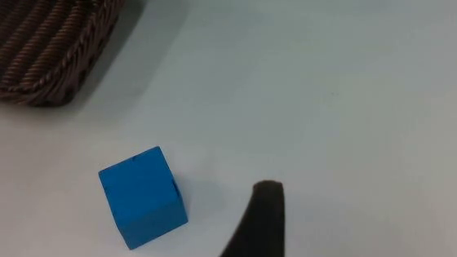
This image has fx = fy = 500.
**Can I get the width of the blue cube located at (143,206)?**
4.9 cm

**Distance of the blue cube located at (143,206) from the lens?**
36.5 cm

